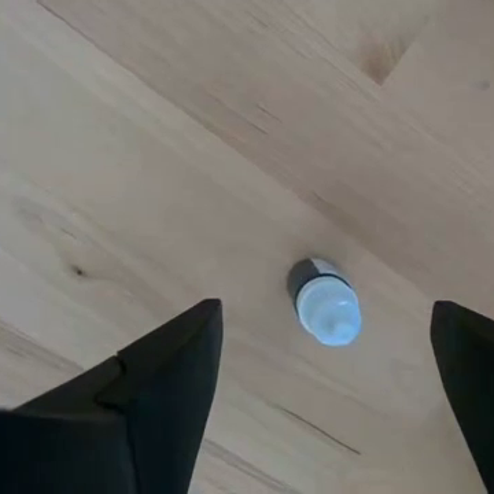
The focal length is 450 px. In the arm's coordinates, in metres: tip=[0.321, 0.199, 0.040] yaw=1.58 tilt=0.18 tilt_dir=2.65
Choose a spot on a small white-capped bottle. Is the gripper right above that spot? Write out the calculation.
Small white-capped bottle: pixel (321, 290)
Spot straight below the gripper: (322, 298)
Offset right in the picture ~ 0.000 m
Offset up in the picture ~ 0.002 m
Picture right, in the arm's axes = (cos(yaw), sin(yaw)) = (cos(1.58), sin(1.58)) = (-0.009, 1.000)
Picture up, in the arm's axes = (-sin(yaw), cos(yaw)) = (-1.000, -0.009)
Move = offset right * picture right + offset up * picture up = 0.000 * (-0.009, 1.000) + 0.002 * (-1.000, -0.009) = (-0.002, 0.000) m
New position = tip + move = (0.321, 0.199) + (-0.002, 0.000) = (0.319, 0.199) m
Length of the move = sqrt((-0.002)**2 + 0.000**2) = 0.002 m
Lined up (within 0.02 m)? 0.002 < 0.02, so yes
